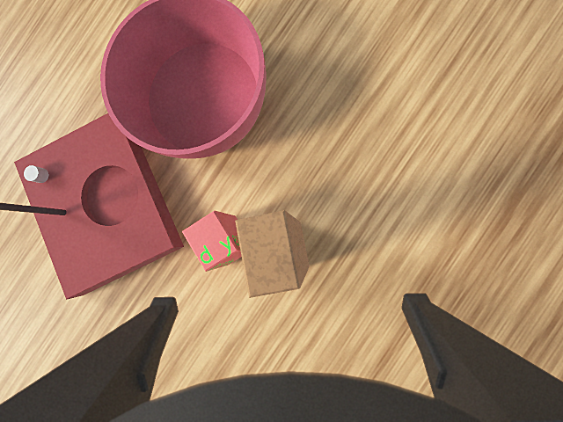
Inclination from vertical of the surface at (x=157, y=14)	5 deg
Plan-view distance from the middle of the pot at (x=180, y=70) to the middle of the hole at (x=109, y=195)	9.6 cm
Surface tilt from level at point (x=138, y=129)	80 deg
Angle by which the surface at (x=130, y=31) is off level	86 deg
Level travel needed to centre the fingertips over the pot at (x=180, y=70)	14.5 cm
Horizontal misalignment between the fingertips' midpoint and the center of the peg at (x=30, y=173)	20.2 cm
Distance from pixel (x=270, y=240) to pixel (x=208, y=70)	17.2 cm
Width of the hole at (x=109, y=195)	4.3 cm
